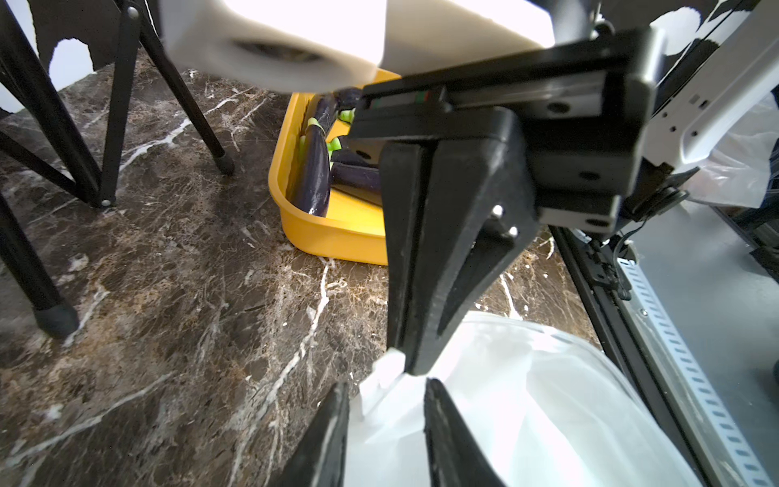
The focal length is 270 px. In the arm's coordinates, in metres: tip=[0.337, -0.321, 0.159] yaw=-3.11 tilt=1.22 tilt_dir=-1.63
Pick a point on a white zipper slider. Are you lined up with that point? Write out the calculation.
White zipper slider: pixel (386, 373)
Spot straight below the gripper: (382, 390)
Error right in the image ≈ -0.001 m
Error up in the image ≈ 0.003 m
Image right, in the arm's axes = (cos(yaw), sin(yaw)) = (cos(-3.11), sin(-3.11)) = (-1.000, -0.032)
Image up, in the arm's axes = (-sin(yaw), cos(yaw)) = (0.032, -1.000)
Move = error right × image right + error up × image up = -0.001 × (-1.000, -0.032) + 0.003 × (0.032, -1.000) = (0.001, -0.003) m
Target = tip + move = (0.337, -0.321) + (0.001, -0.003) = (0.338, -0.324) m
Length of the move = √(0.001² + (-0.003)²) = 0.003 m
Lined up (within 0.02 m)? 0.003 < 0.02, so yes
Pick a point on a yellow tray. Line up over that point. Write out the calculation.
Yellow tray: pixel (333, 240)
Spot straight below the gripper: (382, 390)
Error right in the image ≈ -0.024 m
Error up in the image ≈ 0.145 m
Image right, in the arm's axes = (cos(yaw), sin(yaw)) = (cos(-3.11), sin(-3.11)) = (-1.000, -0.032)
Image up, in the arm's axes = (-sin(yaw), cos(yaw)) = (0.032, -1.000)
Move = error right × image right + error up × image up = -0.024 × (-1.000, -0.032) + 0.145 × (0.032, -1.000) = (0.029, -0.144) m
Target = tip + move = (0.337, -0.321) + (0.029, -0.144) = (0.366, -0.465) m
Length of the move = √(0.029² + (-0.144)²) = 0.147 m
Lined up already (within 0.02 m)? 0.147 ≥ 0.02, so no
